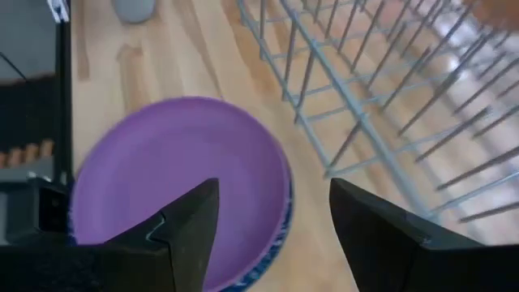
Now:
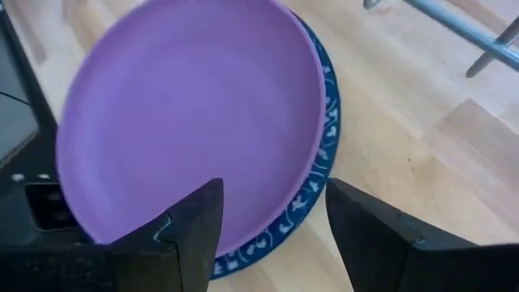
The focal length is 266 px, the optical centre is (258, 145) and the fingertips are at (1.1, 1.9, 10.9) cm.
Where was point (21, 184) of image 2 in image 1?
[37, 185]
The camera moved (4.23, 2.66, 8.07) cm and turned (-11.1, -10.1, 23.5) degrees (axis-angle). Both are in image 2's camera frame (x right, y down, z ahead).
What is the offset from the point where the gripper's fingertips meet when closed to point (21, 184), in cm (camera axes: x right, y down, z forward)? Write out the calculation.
Same point in image 1: (37, 185)
Lens distortion: small
With the camera's turn undone = (37, 185) rotated by (11.1, 10.1, -23.5) degrees = (130, 197)
Shift in x = 130 − 21 = 109 px
Pixels from centre = 130 − 258 = -128 px
Depth = (focal length × move right − pixels from centre × move ahead) / shift = (266 × 4.23 − (-128) × 8.07) / 109 = (1125.18 − (-1032.96)) / 109 = 2158.14 / 109 = 19.8 cm
Right of the camera ≈ -17.9 cm
Down from the camera ≈ 3.0 cm
From the fingertips = (right, down, depth) − fingertips = (-17.9, 3.0, 19.8) − (1.1, 1.9, 10.9) = (-19.0, 1.1, 8.9) cm
Between the fingers? no
